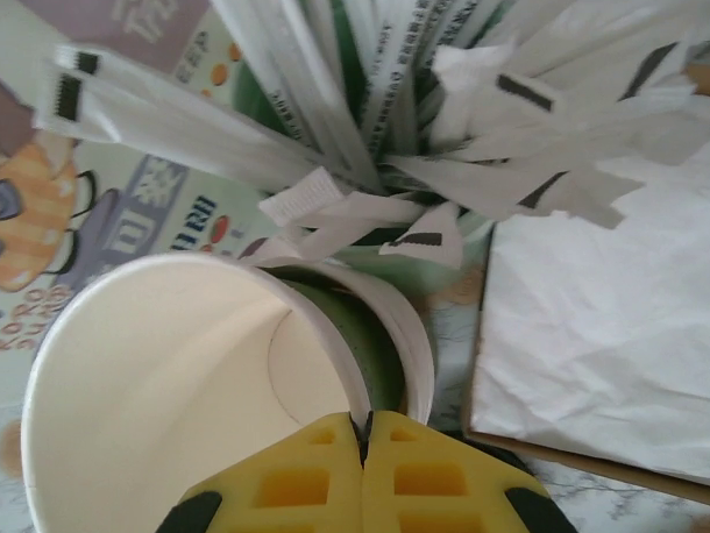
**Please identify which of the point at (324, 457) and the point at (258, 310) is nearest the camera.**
The nearer one is the point at (324, 457).

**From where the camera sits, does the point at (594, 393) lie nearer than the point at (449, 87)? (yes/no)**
no

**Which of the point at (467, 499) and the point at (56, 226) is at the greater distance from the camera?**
the point at (56, 226)

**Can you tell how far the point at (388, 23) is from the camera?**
It's roughly 6.3 in from the lens.

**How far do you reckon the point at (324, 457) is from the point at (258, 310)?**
3.6 in or so.

